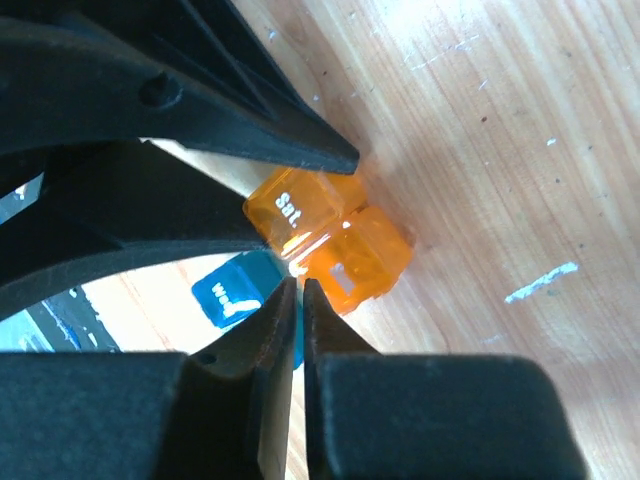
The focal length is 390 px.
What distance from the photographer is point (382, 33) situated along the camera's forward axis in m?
0.13

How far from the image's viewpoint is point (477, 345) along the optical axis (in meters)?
0.15

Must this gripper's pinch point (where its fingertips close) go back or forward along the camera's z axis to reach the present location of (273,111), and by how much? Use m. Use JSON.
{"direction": "back", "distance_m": 0.029}

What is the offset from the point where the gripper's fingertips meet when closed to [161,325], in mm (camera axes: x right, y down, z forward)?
(-100, 40, 115)

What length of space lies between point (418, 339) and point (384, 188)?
67 millimetres

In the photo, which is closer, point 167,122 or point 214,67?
point 167,122

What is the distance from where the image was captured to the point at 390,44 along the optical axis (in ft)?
0.42

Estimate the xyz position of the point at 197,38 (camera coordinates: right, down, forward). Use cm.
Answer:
(-3.4, -5.7, 11.0)

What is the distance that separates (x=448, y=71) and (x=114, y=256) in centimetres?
11.9

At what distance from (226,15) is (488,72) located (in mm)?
84

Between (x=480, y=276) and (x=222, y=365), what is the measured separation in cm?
10.6

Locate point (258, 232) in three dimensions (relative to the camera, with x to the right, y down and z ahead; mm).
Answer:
(-24, -2, 157)

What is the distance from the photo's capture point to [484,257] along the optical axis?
0.455 ft

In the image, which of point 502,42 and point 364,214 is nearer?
point 502,42

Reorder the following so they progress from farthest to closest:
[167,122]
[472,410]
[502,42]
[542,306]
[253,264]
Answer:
[253,264], [542,306], [502,42], [167,122], [472,410]

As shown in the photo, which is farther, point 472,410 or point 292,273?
point 292,273

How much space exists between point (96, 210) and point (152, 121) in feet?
0.17

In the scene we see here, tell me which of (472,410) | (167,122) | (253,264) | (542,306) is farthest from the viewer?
(253,264)

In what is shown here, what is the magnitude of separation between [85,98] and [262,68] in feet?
0.24

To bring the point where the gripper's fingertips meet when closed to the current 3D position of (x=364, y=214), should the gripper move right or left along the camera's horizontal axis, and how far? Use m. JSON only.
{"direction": "right", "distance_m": 0.024}

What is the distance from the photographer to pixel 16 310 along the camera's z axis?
10.4 centimetres

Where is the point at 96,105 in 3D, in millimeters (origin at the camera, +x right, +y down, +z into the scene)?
(-42, -25, 73)

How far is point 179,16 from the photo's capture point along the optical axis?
0.352 ft

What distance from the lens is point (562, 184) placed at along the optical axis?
0.12 metres

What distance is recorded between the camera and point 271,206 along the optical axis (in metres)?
0.15

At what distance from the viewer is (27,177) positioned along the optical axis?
0.11 meters

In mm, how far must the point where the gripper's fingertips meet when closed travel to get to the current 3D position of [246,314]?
42
